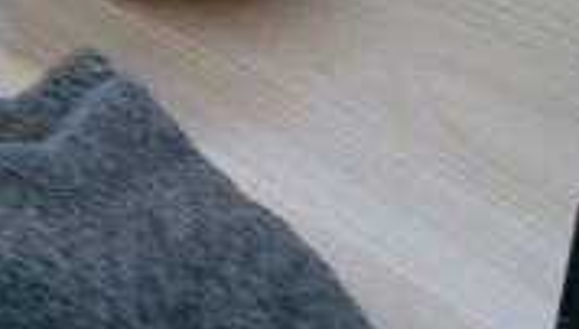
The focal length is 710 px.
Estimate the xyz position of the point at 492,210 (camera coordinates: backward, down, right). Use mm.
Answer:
(-222, 14, 59)

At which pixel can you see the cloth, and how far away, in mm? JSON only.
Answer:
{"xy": [95, 311], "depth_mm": 157}

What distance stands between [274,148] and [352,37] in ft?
0.178

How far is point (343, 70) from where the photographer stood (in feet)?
0.801

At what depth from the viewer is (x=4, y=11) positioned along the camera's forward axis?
0.792 feet

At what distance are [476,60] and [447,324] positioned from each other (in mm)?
96

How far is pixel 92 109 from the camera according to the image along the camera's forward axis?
0.198 m

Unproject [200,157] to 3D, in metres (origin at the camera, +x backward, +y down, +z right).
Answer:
(-0.205, -0.002, -0.026)

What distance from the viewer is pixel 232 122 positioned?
0.747 feet

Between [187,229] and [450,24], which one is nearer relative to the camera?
[187,229]

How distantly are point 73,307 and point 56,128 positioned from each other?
0.200 ft

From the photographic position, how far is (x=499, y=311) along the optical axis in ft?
0.673

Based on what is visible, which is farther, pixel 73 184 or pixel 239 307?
pixel 73 184

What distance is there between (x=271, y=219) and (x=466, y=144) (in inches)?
3.29

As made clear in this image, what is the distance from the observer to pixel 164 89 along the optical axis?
0.758 feet

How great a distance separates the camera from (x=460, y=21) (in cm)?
26.2

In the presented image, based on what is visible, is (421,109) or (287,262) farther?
(421,109)

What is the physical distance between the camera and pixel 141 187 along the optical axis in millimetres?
184
